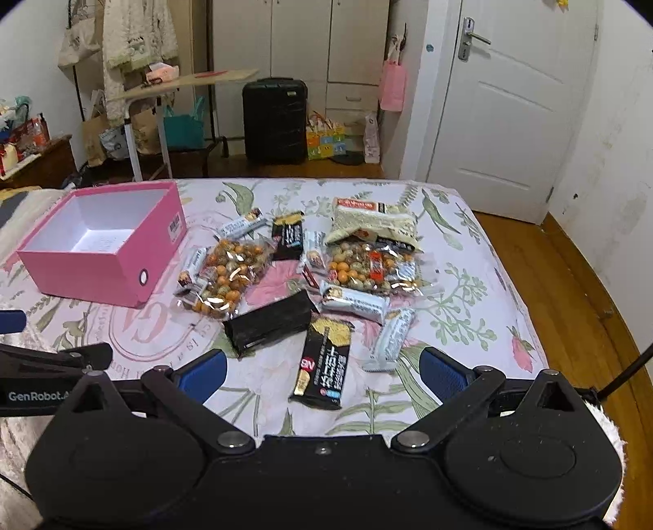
Estimate how far from the lens the spot at 147,361 is.
=> About 34.7 cm
The spot at 391,433 — depth?
=> About 29.4 cm
please estimate depth for the spot at 456,415
=> About 6.5 cm
Find the distance between the spot at 423,189 and the spot at 391,433.
=> About 59.3 cm
Does the spot at 516,116 lie farther from the camera than the spot at 423,189?
=> Yes
Can you see whether the spot at 475,113 or the spot at 273,279 is farther from the camera?
=> The spot at 475,113
How far do you reckon the spot at 456,415 is from the spot at 147,361?
=> About 39.2 cm
